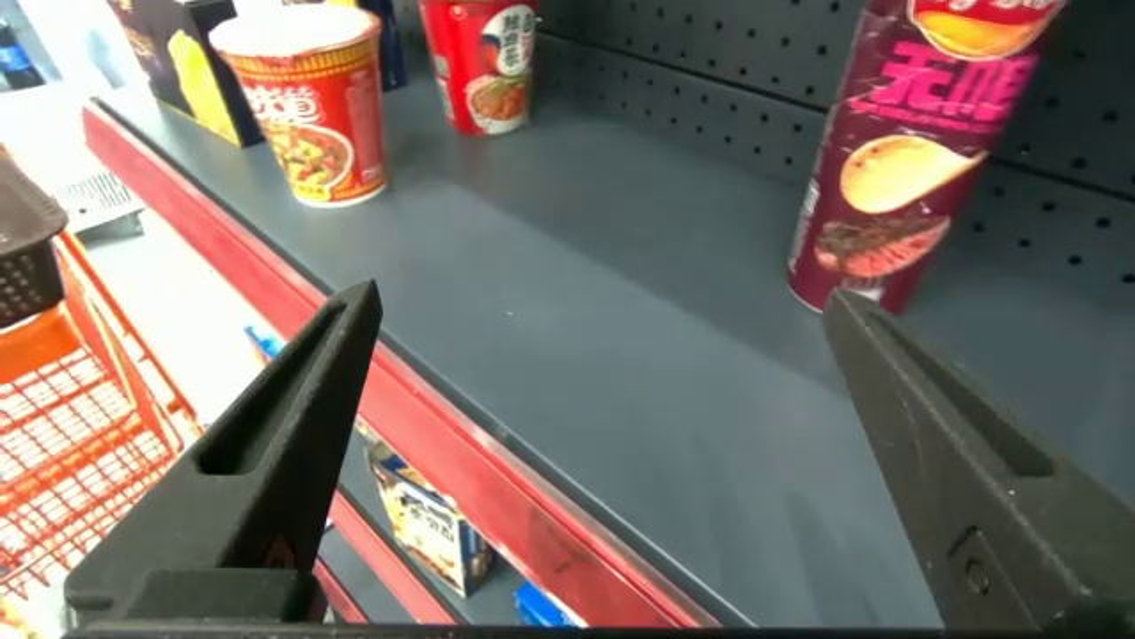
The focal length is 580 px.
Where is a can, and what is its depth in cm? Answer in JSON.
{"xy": [479, 29], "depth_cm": 40.5}
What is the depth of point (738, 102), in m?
0.415
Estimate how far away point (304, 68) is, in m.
0.317
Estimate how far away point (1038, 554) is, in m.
0.067
